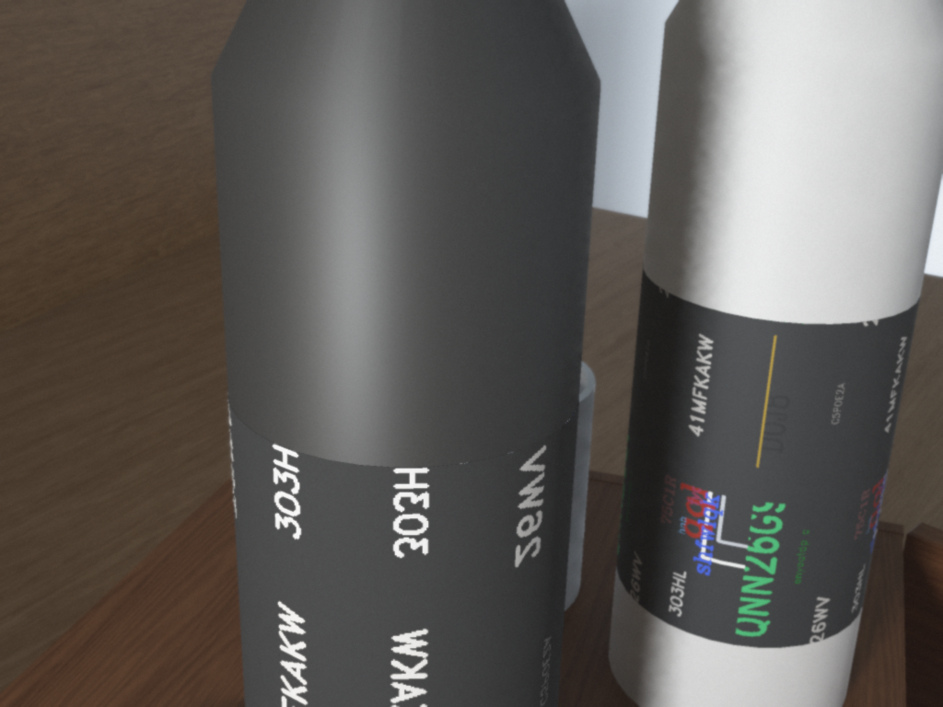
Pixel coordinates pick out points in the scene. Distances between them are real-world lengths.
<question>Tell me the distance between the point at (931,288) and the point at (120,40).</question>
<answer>304.9 cm</answer>
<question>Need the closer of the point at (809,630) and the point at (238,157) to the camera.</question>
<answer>the point at (238,157)</answer>
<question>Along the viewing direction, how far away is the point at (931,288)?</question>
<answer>447.3 cm</answer>
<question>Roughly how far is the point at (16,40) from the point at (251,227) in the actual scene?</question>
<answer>376.9 cm</answer>
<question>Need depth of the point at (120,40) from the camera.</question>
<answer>410.0 cm</answer>
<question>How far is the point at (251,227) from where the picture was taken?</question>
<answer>25.6 cm</answer>
